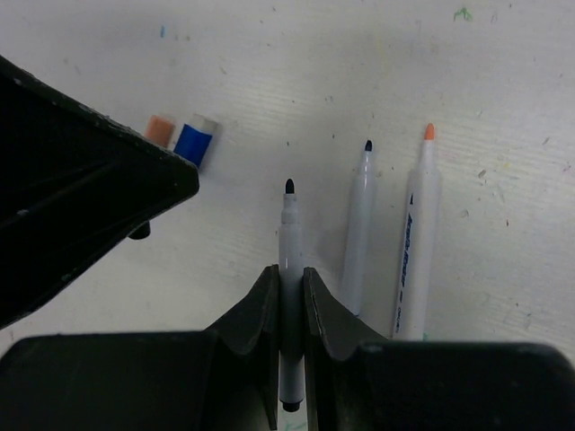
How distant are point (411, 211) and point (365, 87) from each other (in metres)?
0.063

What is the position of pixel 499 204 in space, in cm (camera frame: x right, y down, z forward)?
(8.9, -0.7, 15.2)

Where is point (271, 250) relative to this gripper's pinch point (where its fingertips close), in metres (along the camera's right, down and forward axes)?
(-0.011, -0.002, 0.039)

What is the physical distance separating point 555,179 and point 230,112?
156 mm

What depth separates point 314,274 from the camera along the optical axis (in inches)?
5.36

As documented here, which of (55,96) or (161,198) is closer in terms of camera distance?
(55,96)

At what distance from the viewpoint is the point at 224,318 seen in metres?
0.094

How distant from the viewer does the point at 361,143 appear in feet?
0.555

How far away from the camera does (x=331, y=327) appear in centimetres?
8.7

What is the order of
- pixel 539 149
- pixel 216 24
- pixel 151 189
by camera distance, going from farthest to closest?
pixel 216 24
pixel 539 149
pixel 151 189

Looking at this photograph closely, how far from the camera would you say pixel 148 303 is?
219 millimetres

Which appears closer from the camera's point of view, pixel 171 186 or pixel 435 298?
pixel 171 186

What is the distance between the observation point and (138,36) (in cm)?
20.7

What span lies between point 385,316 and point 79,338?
0.507 ft

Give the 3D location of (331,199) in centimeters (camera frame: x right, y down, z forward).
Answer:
(1.8, -1.1, 17.5)

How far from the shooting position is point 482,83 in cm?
15.0

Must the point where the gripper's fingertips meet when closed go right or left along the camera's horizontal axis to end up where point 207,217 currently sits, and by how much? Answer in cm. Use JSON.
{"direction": "left", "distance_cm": 4.8}

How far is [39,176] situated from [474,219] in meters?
0.159

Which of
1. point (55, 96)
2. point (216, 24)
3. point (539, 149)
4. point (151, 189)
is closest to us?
point (55, 96)

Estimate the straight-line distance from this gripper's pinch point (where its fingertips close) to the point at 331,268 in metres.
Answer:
0.035

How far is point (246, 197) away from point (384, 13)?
111 mm

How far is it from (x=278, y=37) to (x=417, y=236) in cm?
12.1

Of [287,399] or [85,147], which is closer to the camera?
[85,147]

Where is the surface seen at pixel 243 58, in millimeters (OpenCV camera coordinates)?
(-27, -86, 186)

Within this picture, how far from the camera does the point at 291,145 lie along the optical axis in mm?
181

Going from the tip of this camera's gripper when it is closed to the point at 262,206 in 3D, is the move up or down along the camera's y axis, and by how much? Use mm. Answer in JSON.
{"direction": "up", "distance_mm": 26}

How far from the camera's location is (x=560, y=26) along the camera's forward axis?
0.140m
